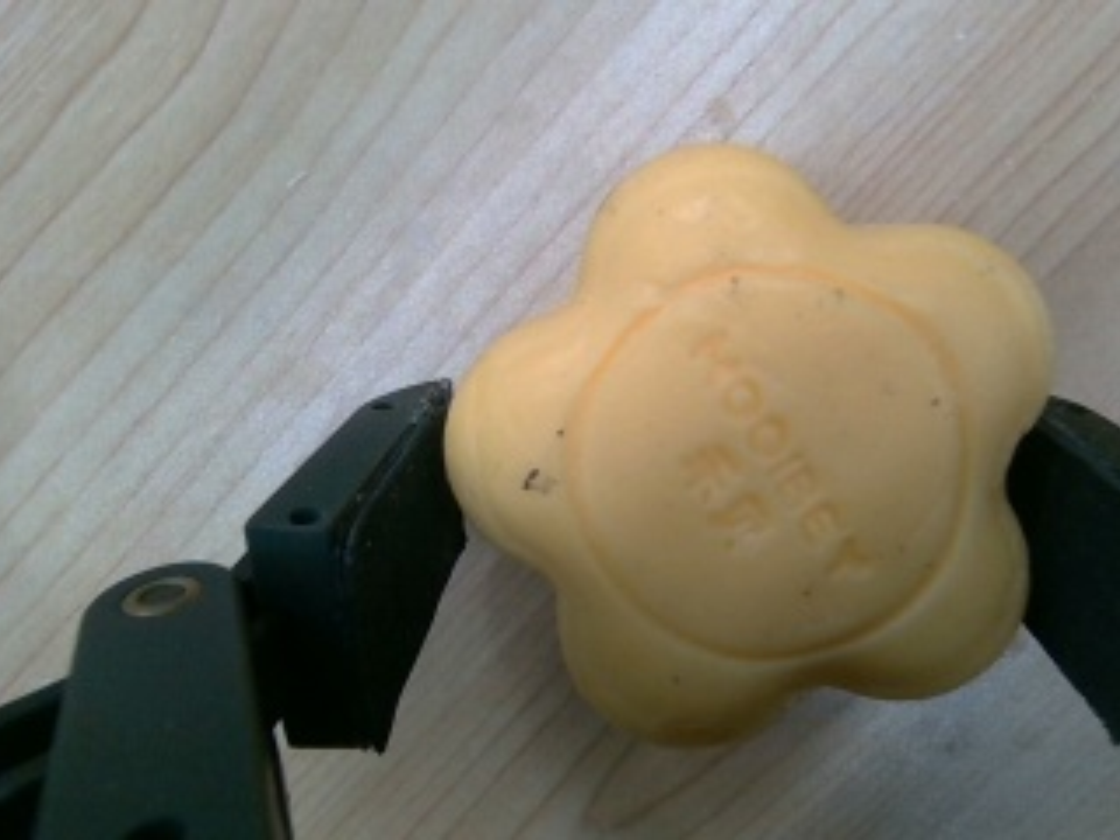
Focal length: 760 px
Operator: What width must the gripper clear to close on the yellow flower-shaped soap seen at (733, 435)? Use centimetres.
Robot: About 5.1 centimetres.
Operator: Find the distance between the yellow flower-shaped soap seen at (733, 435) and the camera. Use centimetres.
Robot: About 6.0 centimetres.
